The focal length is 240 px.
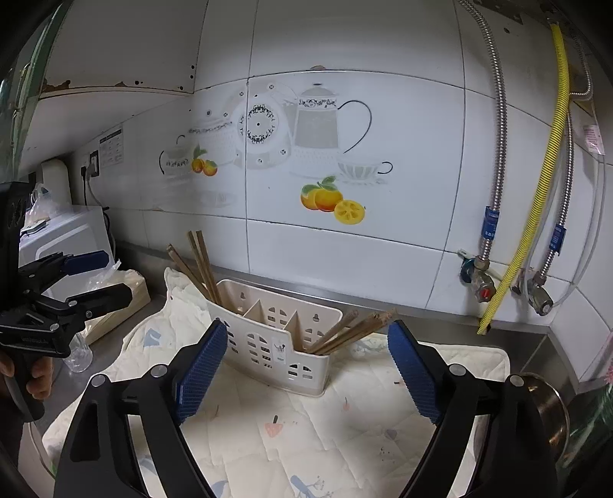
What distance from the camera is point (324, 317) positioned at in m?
0.322

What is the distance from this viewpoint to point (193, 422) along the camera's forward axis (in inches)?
10.24

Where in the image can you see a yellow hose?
[540,193]

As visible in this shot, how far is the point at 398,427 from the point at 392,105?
0.462m

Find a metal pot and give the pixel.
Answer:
[544,406]

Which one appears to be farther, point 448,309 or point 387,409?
point 448,309

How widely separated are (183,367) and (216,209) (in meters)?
0.384

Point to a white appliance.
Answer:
(65, 238)

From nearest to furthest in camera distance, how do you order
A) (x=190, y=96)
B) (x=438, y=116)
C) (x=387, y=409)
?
(x=438, y=116)
(x=387, y=409)
(x=190, y=96)

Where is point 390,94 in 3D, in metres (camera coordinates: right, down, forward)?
(0.116, -0.226, 0.247)

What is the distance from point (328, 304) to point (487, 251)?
0.267 meters

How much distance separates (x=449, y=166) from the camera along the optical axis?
10.33 inches

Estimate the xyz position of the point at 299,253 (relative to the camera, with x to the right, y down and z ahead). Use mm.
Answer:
(-11, -11, 396)

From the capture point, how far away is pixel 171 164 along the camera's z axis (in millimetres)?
402

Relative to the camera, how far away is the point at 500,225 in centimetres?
26.2

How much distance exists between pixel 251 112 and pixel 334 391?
1.533ft

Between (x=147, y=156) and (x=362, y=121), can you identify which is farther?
(x=147, y=156)

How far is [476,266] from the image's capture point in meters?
0.274

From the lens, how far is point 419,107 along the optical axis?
0.795 feet

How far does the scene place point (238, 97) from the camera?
30.8cm
